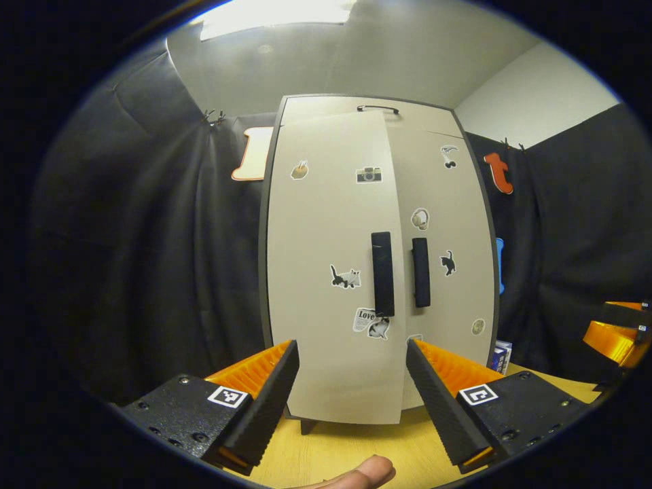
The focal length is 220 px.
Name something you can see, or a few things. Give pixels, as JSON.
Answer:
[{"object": "wooden bench", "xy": [351, 447]}]

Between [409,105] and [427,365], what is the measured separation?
0.685 m

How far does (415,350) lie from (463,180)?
1.618 feet

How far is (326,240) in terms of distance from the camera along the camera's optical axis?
0.375 m

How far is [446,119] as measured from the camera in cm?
46.4

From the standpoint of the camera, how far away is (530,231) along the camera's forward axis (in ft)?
2.199

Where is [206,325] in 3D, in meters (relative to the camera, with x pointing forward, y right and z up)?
(0.653, -0.446, -0.326)

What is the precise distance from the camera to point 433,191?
1.428 feet

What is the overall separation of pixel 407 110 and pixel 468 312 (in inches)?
24.50

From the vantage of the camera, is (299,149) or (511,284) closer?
(299,149)

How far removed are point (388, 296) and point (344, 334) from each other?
0.348 feet

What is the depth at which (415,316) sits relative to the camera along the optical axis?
39.3 centimetres

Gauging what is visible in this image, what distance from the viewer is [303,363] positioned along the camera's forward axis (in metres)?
0.337

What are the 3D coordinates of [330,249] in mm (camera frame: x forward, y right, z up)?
(372, 7, -10)

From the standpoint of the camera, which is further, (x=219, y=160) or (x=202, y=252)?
(x=219, y=160)

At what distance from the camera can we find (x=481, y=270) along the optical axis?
39.8 centimetres

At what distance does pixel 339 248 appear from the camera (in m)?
0.369

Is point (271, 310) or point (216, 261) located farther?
point (216, 261)
